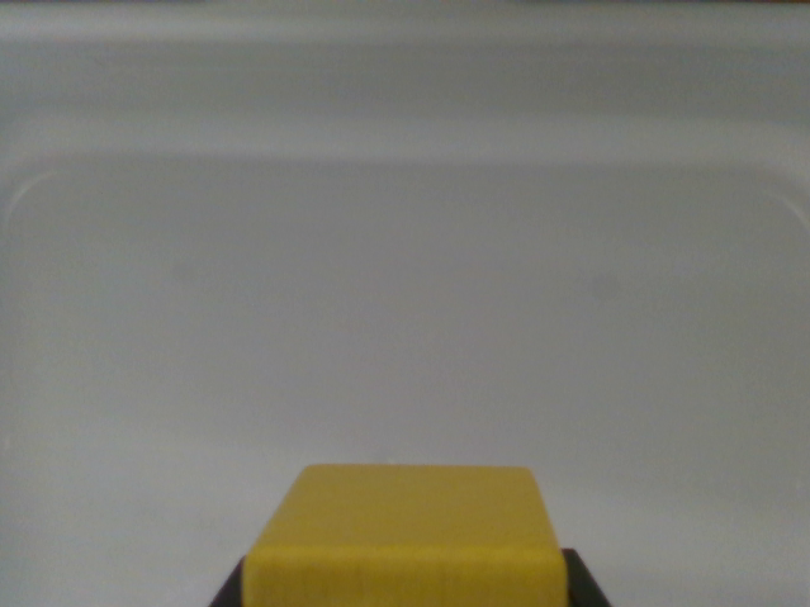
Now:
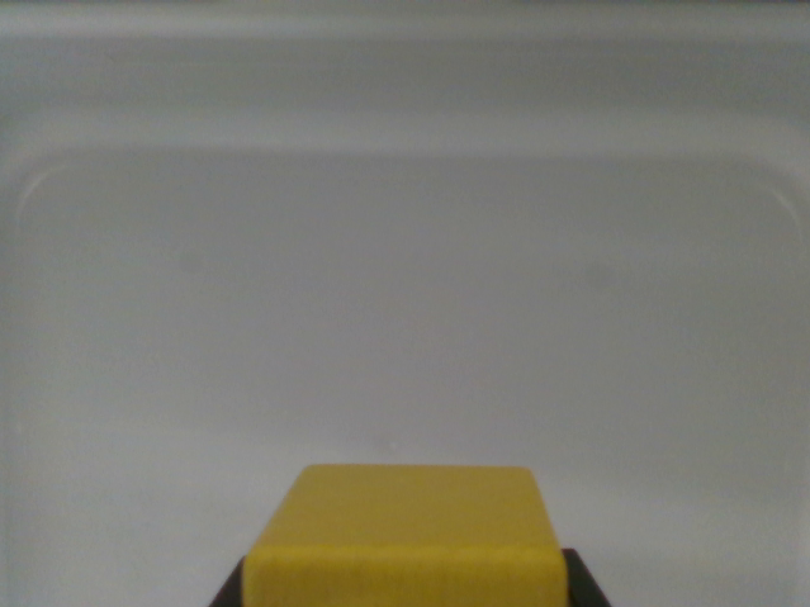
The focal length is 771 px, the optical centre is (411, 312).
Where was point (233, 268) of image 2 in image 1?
[228, 277]
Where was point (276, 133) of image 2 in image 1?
[273, 139]
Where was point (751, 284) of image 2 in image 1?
[763, 296]
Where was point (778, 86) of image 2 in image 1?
[792, 92]
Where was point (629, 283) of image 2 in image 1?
[637, 294]
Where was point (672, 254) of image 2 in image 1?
[681, 264]
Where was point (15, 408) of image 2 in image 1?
[4, 422]
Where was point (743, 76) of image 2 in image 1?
[756, 81]
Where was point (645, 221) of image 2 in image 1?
[654, 230]
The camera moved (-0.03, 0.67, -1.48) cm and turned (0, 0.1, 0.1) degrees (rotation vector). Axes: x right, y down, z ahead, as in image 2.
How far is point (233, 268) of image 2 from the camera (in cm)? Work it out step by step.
Same point in image 1: (228, 277)
Lens distortion: small
Without the rotation = (228, 277) rotated by (0, -0.1, -0.1) degrees = (227, 277)
Parallax in y = 277 - 268 = 9 px, too small to triangulate
Depth by eye: about 47.5 cm
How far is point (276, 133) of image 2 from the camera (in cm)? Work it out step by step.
Same point in image 1: (273, 139)
Lens distortion: small
Without the rotation = (273, 139) rotated by (0, -0.1, -0.1) degrees = (271, 139)
Parallax in y = 139 - 133 = 6 px, too small to triangulate
Depth by eye: about 46.4 cm
